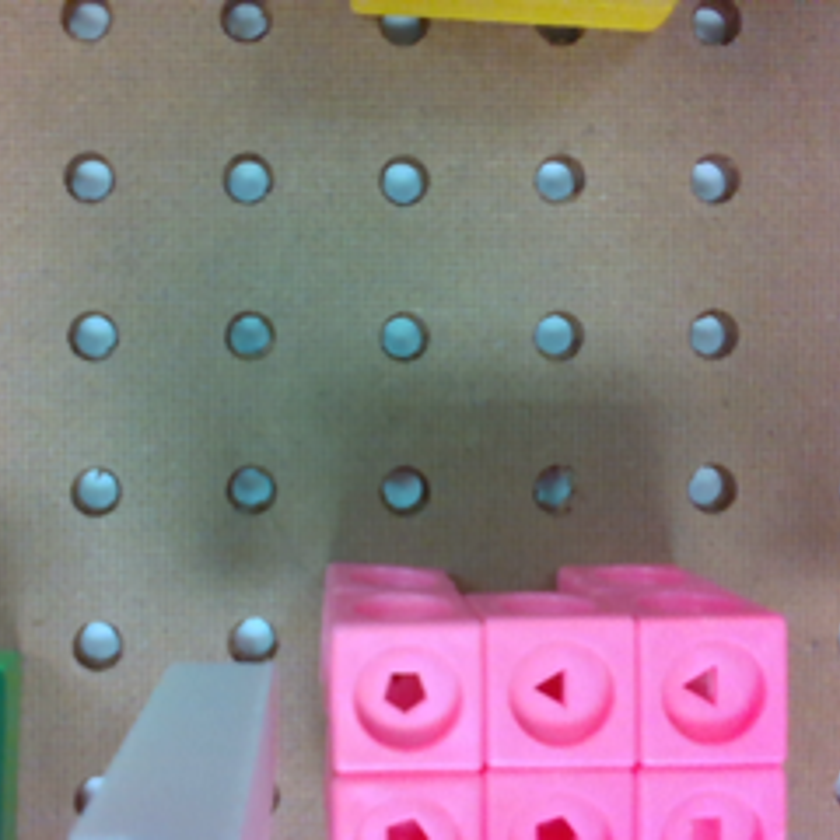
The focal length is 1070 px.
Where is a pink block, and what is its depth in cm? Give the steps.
Position in the image: (561, 656)
Opposite edges: (551, 593), (551, 764)
Apparent size = 764 - 593 = 171 px
Physical size: about 2.4 cm
Distance = focal length * physical size / apparent size = 1070 * 2.4 / 171 = 15.0 cm
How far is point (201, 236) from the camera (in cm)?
17.4
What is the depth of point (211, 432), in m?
0.175
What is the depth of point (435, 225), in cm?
17.5
